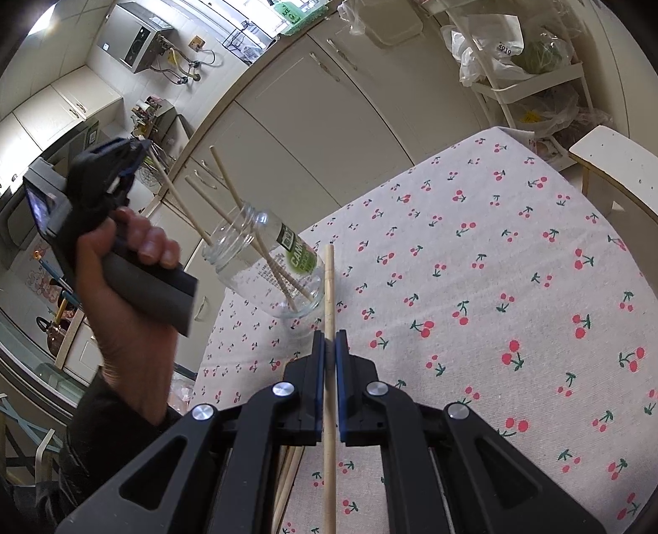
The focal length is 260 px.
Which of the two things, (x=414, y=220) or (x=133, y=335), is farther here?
(x=414, y=220)

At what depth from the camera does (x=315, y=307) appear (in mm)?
270

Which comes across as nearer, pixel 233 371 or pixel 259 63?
pixel 233 371

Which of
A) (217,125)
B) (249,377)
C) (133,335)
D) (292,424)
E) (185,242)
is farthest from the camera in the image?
(185,242)

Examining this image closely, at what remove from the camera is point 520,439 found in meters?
0.08

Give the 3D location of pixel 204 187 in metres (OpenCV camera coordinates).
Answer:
(-0.621, -0.402, 1.144)

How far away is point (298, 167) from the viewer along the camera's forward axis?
1024mm

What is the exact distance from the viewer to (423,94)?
27.40 inches

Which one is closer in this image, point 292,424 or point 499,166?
point 292,424

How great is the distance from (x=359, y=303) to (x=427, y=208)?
11.7 centimetres

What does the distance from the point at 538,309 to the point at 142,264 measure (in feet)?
0.88

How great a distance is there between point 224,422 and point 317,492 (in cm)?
14.1

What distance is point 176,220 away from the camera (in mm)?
1280

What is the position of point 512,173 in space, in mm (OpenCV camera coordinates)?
(173, -90, 187)

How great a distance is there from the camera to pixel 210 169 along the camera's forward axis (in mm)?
1063

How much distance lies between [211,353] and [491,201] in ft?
1.40

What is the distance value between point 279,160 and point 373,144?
39.3 cm

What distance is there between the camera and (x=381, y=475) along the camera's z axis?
0.12 m

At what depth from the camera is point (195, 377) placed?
82.5 cm

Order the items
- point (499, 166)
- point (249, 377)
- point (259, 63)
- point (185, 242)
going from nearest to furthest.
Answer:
point (499, 166)
point (249, 377)
point (259, 63)
point (185, 242)

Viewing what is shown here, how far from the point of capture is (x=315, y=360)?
3.71 inches

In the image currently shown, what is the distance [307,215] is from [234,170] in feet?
1.36

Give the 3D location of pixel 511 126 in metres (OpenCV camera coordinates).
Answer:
(0.507, -0.399, 0.505)
